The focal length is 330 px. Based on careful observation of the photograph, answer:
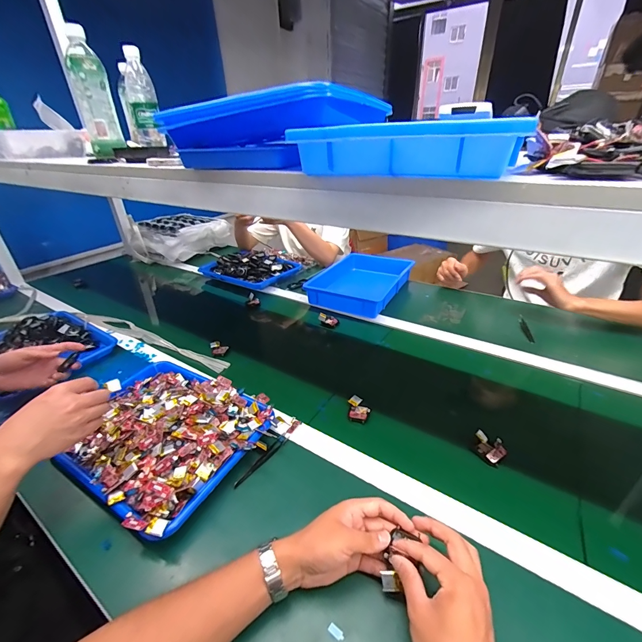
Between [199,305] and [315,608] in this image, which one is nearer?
[315,608]

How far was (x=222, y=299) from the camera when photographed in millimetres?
1772

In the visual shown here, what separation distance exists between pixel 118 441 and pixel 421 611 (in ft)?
1.522

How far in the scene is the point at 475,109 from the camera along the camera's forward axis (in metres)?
0.331

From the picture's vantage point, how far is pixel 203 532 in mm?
448

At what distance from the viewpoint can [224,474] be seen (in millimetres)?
479

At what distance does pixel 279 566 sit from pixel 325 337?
1.141 metres

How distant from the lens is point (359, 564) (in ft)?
1.245

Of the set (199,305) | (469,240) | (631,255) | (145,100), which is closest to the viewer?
(631,255)

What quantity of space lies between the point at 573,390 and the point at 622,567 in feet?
1.039

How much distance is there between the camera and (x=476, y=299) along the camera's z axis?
3.700 ft

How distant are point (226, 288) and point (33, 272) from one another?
3.860 feet

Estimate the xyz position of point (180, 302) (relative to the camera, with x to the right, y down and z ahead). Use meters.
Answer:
(-0.688, -0.089, 1.600)

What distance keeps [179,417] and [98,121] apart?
558mm

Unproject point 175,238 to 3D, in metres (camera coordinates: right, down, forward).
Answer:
(-0.559, -0.316, 1.253)

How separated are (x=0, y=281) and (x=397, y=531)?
4.907 feet

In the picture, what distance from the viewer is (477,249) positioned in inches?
45.04

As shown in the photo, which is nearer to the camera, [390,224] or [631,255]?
[631,255]

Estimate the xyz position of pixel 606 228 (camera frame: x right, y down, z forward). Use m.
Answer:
(0.219, -0.071, 0.250)

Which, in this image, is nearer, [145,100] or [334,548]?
[334,548]

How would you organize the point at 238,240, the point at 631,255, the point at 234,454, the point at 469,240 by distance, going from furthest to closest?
1. the point at 238,240
2. the point at 234,454
3. the point at 469,240
4. the point at 631,255

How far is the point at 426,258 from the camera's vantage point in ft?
8.268

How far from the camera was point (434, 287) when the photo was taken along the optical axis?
1.099 meters
